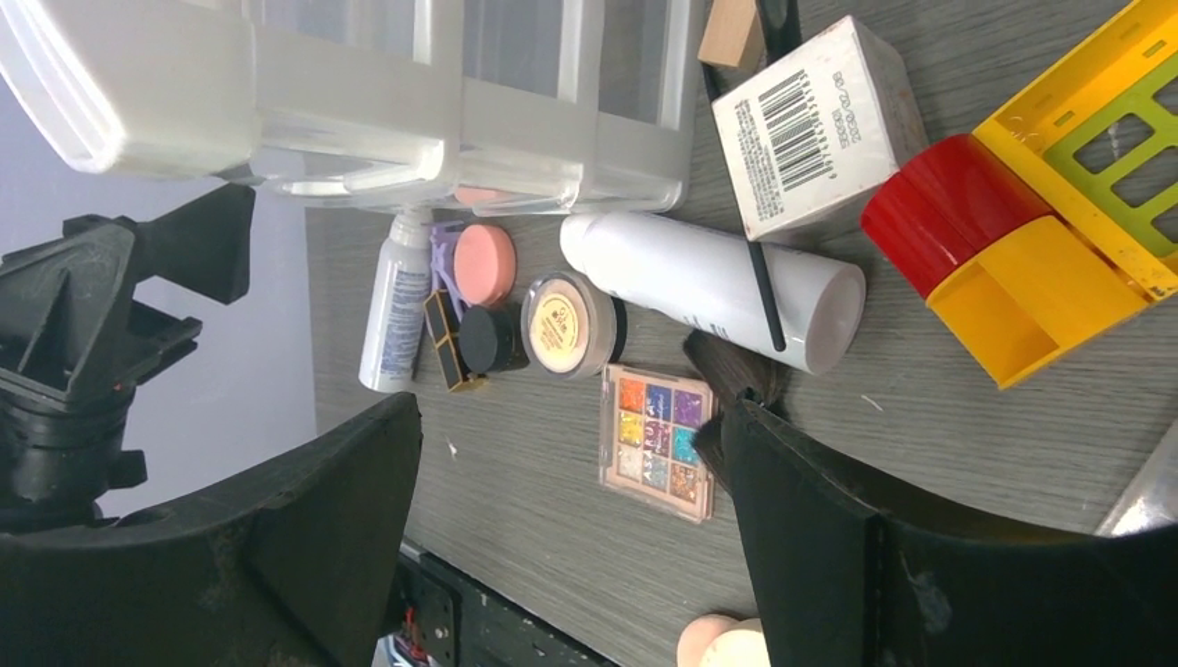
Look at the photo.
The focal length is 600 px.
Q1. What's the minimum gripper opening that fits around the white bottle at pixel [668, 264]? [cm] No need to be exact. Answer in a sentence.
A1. A gripper closing on the white bottle at pixel [668, 264] needs an opening of about 4 cm.

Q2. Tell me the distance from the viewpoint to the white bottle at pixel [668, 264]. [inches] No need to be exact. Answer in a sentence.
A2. The white bottle at pixel [668, 264] sits 10 in from the camera.

